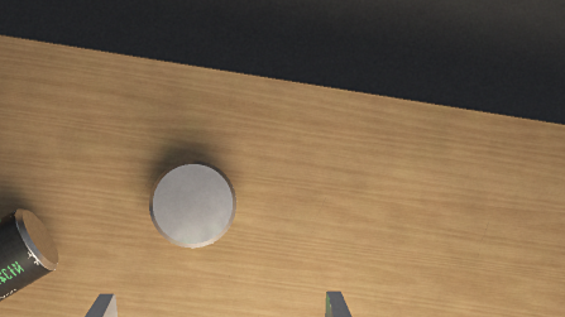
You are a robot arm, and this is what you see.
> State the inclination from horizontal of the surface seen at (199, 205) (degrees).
About 0°.
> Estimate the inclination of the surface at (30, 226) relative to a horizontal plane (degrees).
About 89°.
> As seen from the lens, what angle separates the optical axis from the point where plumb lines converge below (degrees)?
About 11°.
